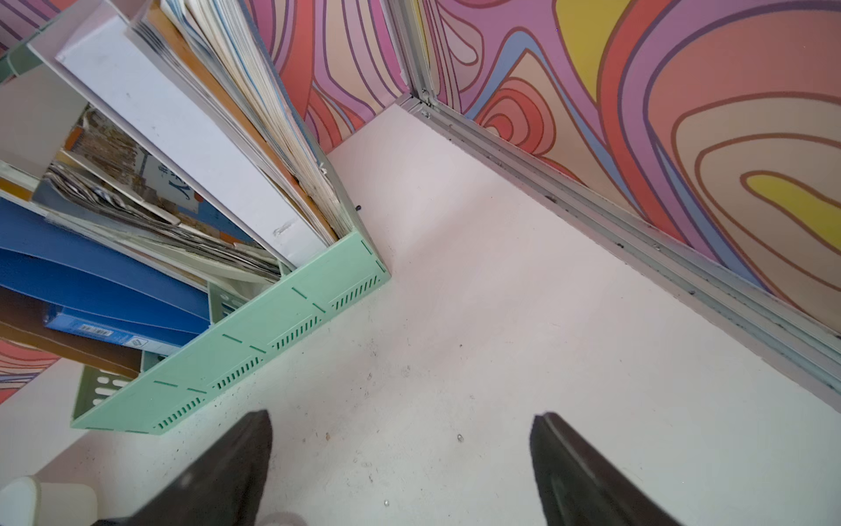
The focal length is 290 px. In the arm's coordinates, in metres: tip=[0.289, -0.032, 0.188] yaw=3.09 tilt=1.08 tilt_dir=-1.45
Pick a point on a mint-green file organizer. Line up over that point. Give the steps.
Mint-green file organizer: pixel (147, 406)
Where the gripper would land: (477, 457)
Error right in the image: about -0.329 m
Error up in the image: about 0.041 m
Image right, in the arm's axes = (cos(yaw), sin(yaw)) = (cos(3.09), sin(3.09)) = (-0.999, 0.052)
Image up, in the arm's axes = (-sin(yaw), cos(yaw)) = (-0.052, -0.999)
Move = error right * image right + error up * image up = -0.329 * (-0.999, 0.052) + 0.041 * (-0.052, -0.999) = (0.327, -0.058) m
Target = tip + move = (0.289, -0.032) + (0.327, -0.058) = (0.616, -0.090) m
Distance to move = sqrt(0.327^2 + (-0.058)^2) = 0.332 m
Lined up before moving (within 0.02 m)? 0.332 >= 0.02, so no
